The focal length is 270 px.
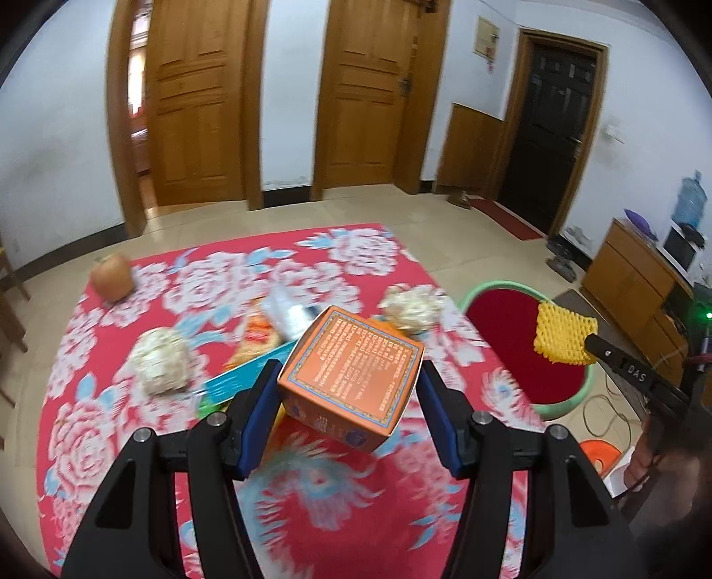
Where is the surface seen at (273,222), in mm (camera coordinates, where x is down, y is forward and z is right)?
(-447, 1610, -493)

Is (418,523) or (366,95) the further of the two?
(366,95)

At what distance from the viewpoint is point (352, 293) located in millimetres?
342

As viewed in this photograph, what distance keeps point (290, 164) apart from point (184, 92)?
983 mm

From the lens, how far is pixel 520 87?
5.551ft

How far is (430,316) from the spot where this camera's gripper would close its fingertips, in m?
0.178

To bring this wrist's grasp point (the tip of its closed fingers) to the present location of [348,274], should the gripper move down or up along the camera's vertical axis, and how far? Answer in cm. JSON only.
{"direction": "up", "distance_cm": 6.3}

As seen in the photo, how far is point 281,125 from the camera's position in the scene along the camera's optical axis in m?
1.427

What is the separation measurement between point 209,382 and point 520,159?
3.001 meters

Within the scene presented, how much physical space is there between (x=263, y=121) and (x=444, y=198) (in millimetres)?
1669

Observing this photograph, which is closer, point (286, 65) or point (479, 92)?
point (286, 65)

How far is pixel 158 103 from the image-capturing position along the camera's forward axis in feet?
3.876

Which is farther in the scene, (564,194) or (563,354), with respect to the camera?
(564,194)

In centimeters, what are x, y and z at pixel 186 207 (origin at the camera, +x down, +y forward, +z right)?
(-65.1, 170.8, -124.7)

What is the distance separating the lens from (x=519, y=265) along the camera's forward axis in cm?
157.1

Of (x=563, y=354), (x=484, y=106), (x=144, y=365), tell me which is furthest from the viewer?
(x=484, y=106)

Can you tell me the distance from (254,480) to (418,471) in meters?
0.131

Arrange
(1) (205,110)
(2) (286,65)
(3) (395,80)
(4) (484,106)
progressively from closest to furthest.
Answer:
1. (2) (286,65)
2. (1) (205,110)
3. (3) (395,80)
4. (4) (484,106)

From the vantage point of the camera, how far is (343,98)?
1.642 meters

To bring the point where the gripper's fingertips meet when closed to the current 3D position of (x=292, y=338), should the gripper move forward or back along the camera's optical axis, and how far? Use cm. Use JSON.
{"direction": "forward", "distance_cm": 11.0}

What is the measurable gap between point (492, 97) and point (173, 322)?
2864 millimetres

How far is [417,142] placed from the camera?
1.976 meters

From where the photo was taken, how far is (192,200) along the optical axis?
5.698ft

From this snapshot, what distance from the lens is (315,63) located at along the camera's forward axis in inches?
47.98

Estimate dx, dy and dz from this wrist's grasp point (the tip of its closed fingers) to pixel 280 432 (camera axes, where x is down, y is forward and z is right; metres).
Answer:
(0.079, 0.070, -0.060)

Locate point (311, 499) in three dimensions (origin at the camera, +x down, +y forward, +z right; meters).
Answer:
(0.152, 0.161, -0.031)

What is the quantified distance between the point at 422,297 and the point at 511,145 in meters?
2.839
